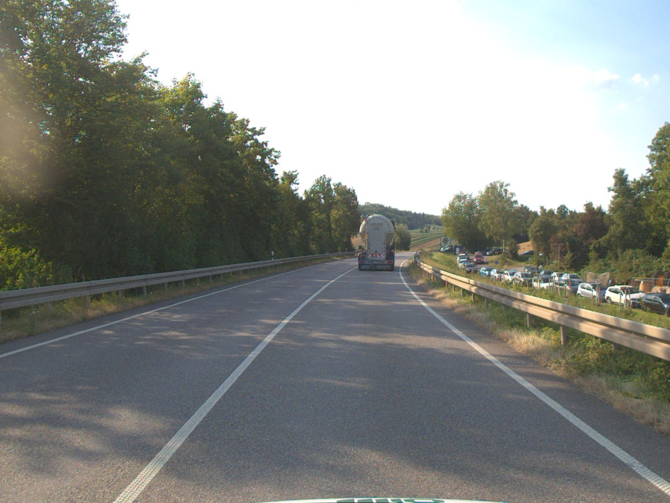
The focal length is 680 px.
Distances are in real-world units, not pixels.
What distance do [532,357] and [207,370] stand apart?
4.78m

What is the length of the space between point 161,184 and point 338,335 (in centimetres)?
1705

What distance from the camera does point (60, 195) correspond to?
72.8ft

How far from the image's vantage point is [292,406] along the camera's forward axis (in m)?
6.74

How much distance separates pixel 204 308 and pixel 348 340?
277 inches

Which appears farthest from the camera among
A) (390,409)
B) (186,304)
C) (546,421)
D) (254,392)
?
(186,304)

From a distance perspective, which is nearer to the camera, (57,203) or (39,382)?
(39,382)

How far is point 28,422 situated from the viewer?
6.05 meters

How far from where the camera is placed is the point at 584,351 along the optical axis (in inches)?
344

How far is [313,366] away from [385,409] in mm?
2481

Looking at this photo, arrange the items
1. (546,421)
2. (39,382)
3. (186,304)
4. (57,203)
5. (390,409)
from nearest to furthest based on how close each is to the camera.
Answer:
(546,421) < (390,409) < (39,382) < (186,304) < (57,203)

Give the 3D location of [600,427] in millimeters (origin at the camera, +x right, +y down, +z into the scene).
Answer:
(2368, 1497, 5969)

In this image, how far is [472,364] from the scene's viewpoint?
30.9 ft

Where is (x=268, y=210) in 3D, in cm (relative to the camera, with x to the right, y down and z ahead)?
(-497, -293, 5037)

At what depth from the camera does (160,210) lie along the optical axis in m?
32.6

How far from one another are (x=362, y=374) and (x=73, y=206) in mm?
18121

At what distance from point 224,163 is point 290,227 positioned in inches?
911

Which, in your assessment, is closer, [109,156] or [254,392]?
[254,392]

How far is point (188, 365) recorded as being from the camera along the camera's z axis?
8987mm

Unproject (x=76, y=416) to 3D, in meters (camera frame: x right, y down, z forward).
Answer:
(-2.38, 1.45, 6.32)

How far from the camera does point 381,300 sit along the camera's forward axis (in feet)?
68.9

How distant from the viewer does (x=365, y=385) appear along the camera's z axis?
7884 mm

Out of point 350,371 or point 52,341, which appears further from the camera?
point 52,341
